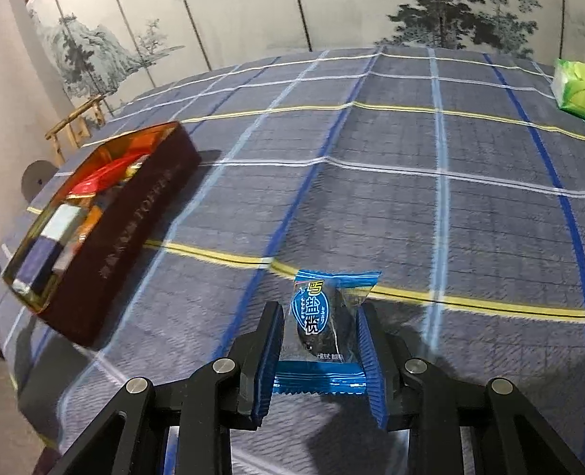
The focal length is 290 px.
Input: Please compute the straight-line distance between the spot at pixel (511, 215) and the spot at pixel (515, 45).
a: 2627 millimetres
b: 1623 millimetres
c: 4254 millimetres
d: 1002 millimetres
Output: d
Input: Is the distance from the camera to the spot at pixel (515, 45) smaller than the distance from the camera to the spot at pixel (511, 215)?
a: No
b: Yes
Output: a
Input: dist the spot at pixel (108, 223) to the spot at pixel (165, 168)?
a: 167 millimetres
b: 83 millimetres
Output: b
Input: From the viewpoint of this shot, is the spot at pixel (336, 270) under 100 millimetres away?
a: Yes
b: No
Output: b
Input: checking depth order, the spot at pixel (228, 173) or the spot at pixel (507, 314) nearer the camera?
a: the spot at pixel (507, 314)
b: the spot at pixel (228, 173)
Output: a
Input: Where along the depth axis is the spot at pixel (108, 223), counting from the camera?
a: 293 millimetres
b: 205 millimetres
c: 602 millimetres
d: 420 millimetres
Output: b
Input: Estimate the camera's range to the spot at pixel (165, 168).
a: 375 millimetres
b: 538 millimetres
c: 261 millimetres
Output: c
